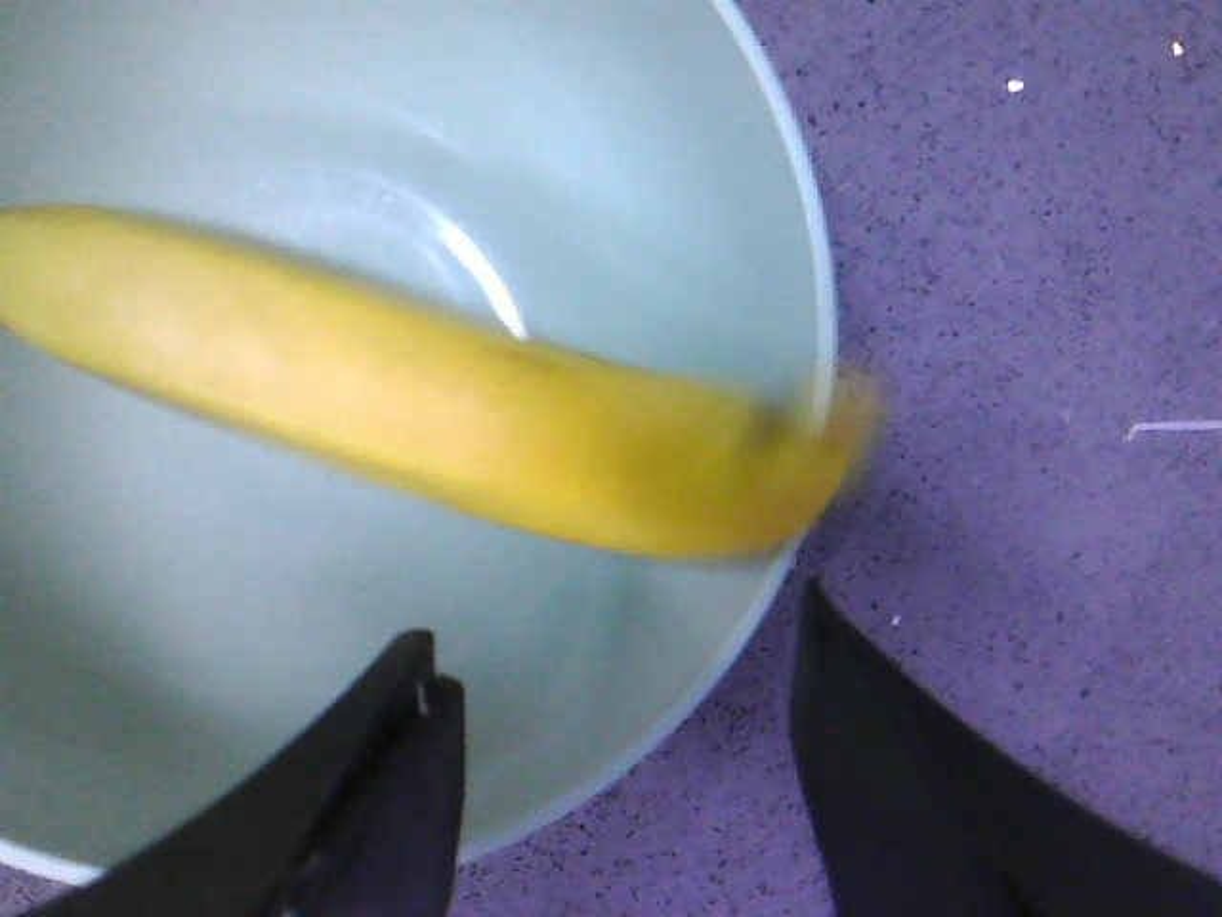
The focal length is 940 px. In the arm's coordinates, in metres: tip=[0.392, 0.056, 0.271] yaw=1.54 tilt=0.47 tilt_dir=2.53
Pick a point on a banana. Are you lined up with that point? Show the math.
Banana: at (527, 434)
Spot straight below the gripper: (500, 585)
Offset right in the image ~ 0.000 m
Offset up in the image ~ 0.035 m
Image right, in the arm's axes = (cos(yaw), sin(yaw)) = (cos(1.54), sin(1.54)) = (0.031, 1.000)
Image up, in the arm's axes = (-sin(yaw), cos(yaw)) = (-1.000, 0.031)
Move = offset right * image right + offset up * image up = 0.000 * (0.031, 1.000) + 0.035 * (-1.000, 0.031) = (-0.035, 0.001) m
New position = tip + move = (0.392, 0.056) + (-0.035, 0.001) = (0.357, 0.057) m
Length of the move = sqrt((-0.035)**2 + 0.001**2) = 0.035 m
Lined up (within 0.02 m)? 0.035 >= 0.02, so no
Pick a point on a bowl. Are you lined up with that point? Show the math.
Bowl: at (583, 172)
Spot straight below the gripper: (500, 585)
Offset right in the image ~ 0.022 m
Offset up in the image ~ 0.100 m
Image right, in the arm's axes = (cos(yaw), sin(yaw)) = (cos(1.54), sin(1.54)) = (0.031, 1.000)
Image up, in the arm's axes = (-sin(yaw), cos(yaw)) = (-1.000, 0.031)
Move = offset right * image right + offset up * image up = 0.022 * (0.031, 1.000) + 0.100 * (-1.000, 0.031) = (-0.099, 0.025) m
New position = tip + move = (0.392, 0.056) + (-0.099, 0.025) = (0.293, 0.081) m
Length of the move = sqrt((-0.099)**2 + 0.025**2) = 0.102 m
Lined up (within 0.02 m)? 0.102 >= 0.02, so no
